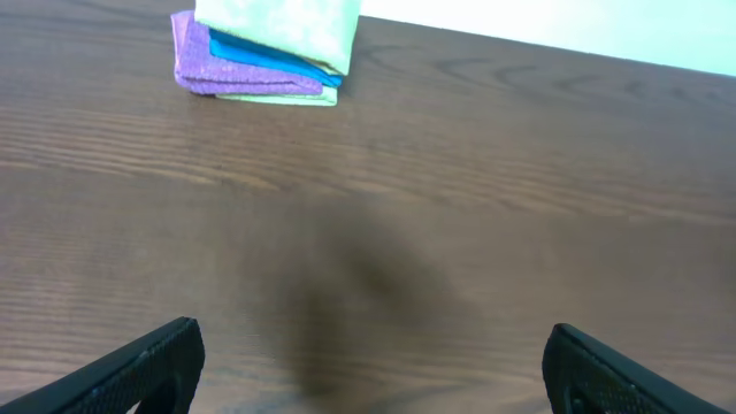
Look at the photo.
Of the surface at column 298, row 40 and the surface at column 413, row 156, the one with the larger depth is the surface at column 413, row 156.
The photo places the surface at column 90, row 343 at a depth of 0.273 meters.
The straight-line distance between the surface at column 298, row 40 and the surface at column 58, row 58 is 0.288 meters.
